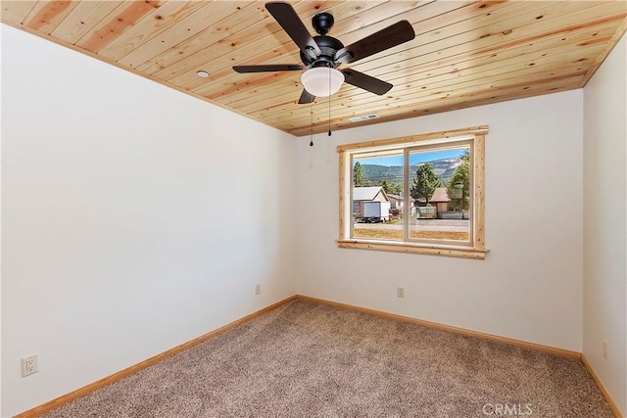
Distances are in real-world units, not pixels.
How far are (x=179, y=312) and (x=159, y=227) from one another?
82 cm

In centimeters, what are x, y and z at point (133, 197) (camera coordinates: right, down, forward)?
(-145, -9, 226)

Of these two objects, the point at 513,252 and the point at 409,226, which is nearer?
the point at 513,252

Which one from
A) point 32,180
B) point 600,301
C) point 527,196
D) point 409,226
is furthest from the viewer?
point 409,226

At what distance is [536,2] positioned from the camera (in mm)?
1457

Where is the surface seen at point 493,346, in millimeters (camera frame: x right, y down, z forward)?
(1716, 1309, 2678)

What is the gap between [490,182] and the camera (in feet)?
9.33

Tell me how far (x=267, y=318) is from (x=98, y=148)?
2.40 meters

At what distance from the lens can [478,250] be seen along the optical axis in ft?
9.42

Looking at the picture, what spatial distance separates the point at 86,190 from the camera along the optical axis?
78.2 inches

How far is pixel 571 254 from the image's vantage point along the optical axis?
2.50m

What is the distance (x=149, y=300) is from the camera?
2.36 metres

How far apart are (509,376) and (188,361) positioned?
8.56 feet

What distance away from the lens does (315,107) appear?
9.66ft

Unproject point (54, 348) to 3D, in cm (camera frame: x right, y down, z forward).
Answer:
(-170, 92, 184)

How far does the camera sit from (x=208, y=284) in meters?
2.86

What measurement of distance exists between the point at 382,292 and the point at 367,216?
3.24 ft

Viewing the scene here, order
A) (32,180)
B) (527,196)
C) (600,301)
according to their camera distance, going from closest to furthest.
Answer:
(32,180) < (600,301) < (527,196)

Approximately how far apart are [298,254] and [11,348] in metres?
2.91

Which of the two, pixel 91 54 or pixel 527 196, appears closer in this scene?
pixel 91 54

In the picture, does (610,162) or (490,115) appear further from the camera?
(490,115)

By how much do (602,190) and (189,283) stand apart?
11.3 feet

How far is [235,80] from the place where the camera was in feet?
7.86
